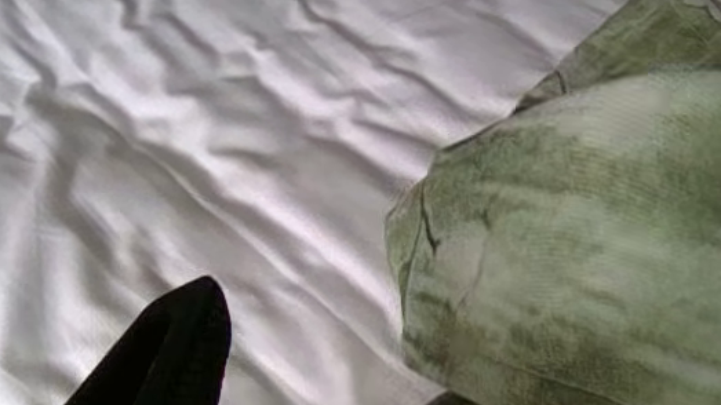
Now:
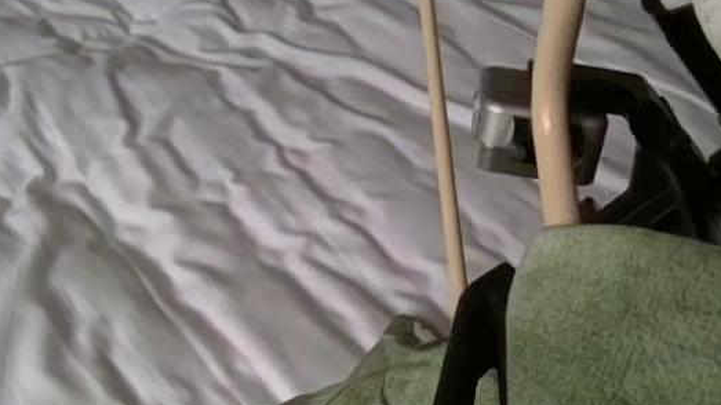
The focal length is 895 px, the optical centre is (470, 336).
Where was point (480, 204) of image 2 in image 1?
[546, 22]
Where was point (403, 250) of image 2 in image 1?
[469, 91]
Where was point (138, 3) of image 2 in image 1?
out of view
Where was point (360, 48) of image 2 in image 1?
out of view
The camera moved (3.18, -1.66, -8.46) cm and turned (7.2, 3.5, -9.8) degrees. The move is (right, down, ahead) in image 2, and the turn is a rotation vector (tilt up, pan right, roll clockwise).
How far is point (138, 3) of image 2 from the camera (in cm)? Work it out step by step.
In image 1: out of view, so can't triangulate
Depth by eye ≈ 70.6 cm
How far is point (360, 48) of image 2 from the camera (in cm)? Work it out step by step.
In image 1: out of view, so can't triangulate
Depth by eye ≈ 70.0 cm
